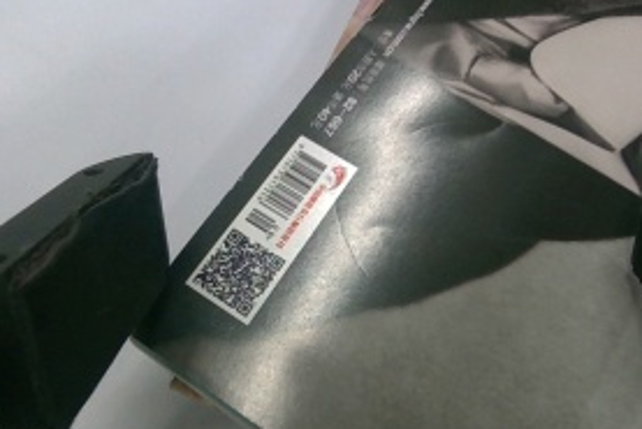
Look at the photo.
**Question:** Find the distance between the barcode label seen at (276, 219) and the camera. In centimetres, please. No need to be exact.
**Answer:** Roughly 10 cm.

